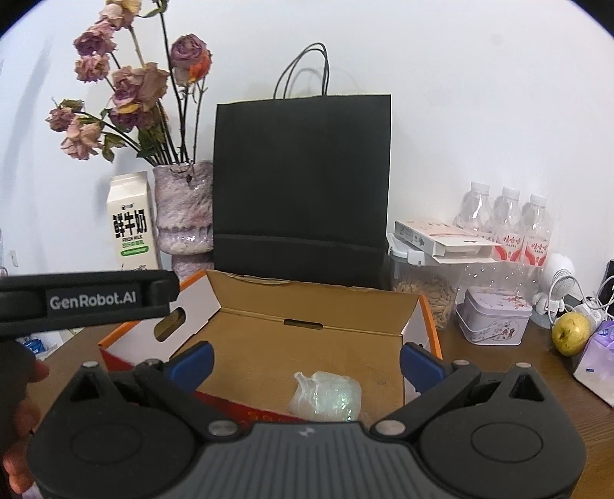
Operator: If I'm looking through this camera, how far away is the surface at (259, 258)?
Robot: Somewhere near 41.2 cm.
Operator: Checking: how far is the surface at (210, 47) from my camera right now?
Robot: Estimated at 39.6 cm.
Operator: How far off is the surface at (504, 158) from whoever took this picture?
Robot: Approximately 37.3 cm.
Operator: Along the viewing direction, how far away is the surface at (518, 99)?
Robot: It's roughly 32.1 cm from the lens.
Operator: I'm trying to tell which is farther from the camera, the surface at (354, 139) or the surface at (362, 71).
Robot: The surface at (362, 71), it's more distant.
